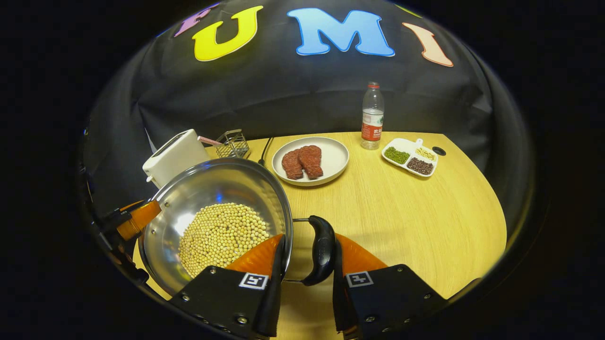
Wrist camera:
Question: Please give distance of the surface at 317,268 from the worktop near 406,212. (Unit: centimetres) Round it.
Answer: Estimated: 25cm.

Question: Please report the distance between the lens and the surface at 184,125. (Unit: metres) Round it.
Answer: 0.54m, roughly.

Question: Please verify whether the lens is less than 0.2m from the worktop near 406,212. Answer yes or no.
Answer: No.

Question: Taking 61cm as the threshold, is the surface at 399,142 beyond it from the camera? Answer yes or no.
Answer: No.

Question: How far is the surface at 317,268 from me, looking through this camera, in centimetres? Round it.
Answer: Depth: 9cm.

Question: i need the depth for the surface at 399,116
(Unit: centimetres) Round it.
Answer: Somewhere near 45cm.

